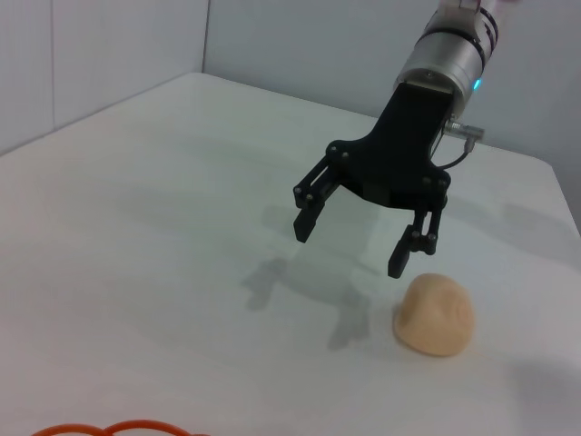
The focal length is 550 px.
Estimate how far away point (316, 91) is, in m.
0.897
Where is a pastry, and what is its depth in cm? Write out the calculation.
Position in the image: (436, 315)
Endpoints: (416, 350), (458, 283)
Size in pixels = √((458 − 416)² + (350 − 283)²) = 79 px
True size ≈ 5.9 cm
Distance = focal length × true size / size in pixels = 550 × 5.9 / 79 = 41.1 cm
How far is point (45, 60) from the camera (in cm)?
56.2
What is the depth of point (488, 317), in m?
0.459
